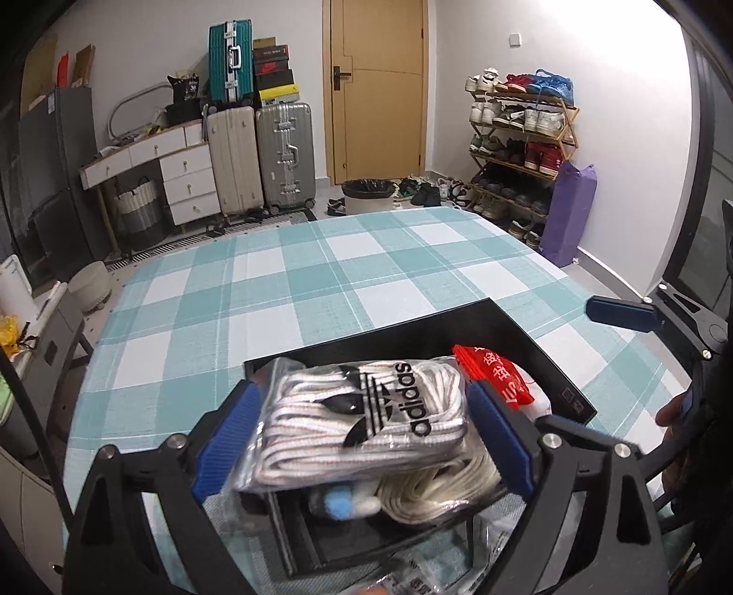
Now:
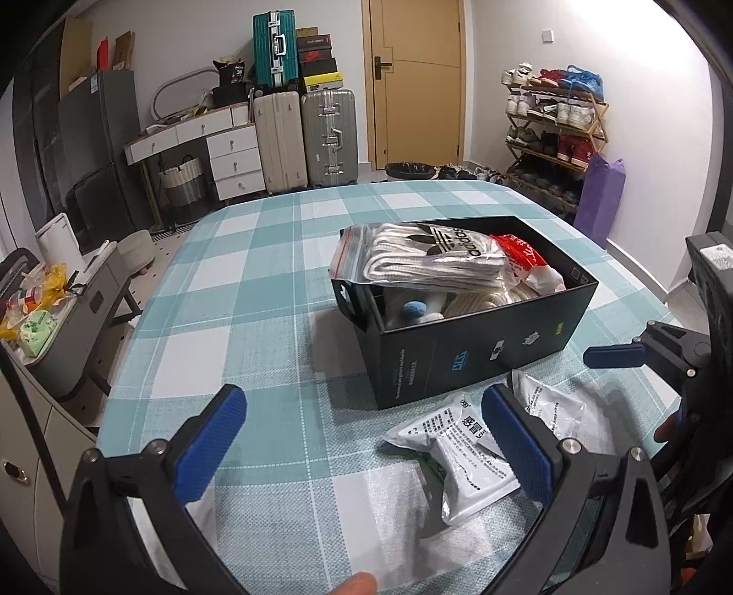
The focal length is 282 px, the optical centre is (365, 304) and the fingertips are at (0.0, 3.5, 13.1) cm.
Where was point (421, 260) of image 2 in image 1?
[338, 449]
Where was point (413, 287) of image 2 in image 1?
[329, 481]
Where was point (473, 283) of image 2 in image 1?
[420, 465]
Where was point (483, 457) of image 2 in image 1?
out of view
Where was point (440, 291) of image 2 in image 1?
[371, 477]
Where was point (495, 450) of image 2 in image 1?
out of view
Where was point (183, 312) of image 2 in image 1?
[109, 418]
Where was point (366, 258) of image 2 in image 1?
[262, 445]
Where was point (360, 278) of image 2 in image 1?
[252, 481]
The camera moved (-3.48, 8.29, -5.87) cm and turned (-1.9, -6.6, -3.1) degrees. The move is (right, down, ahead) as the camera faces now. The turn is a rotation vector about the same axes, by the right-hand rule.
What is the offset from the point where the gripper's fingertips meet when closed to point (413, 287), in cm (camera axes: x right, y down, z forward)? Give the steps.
Match in image 1: (329, 481)
Lens distortion: too large to triangulate
Estimated depth ≈ 16.7 cm
Right of the camera = (x - centre x) · depth / focal length = (413 - 365) · 16.7 / 282 = 2.8 cm
Down from the camera = (y - centre y) · depth / focal length = (287 - 304) · 16.7 / 282 = -1.0 cm
From the fingertips = (right, down, depth) - fingertips = (2.8, -1.0, 16.7) - (0.0, 3.5, 13.1) = (2.8, -4.5, 3.6) cm
If I closed now, would that point be between the fingertips? no
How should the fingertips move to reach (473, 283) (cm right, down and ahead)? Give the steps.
Match in image 1: (420, 465)
Lens distortion: too large to triangulate
Estimated depth ≈ 16.9 cm
Right of the camera ≈ 6.9 cm
Down from the camera ≈ -1.4 cm
From the fingertips = (right, down, depth) - fingertips = (6.9, -1.4, 16.9) - (0.0, 3.5, 13.1) = (6.9, -4.9, 3.8) cm
If I closed now, would that point be between the fingertips? no
